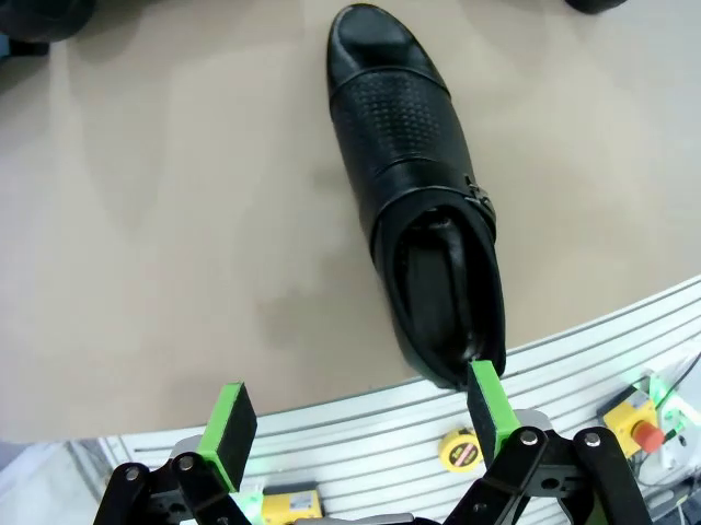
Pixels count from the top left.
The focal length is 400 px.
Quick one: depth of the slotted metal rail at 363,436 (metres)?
approximately 0.475 m
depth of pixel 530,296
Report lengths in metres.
approximately 0.307 m
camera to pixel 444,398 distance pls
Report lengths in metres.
approximately 0.469 m
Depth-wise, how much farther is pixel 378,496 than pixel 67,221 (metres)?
approximately 0.207 m
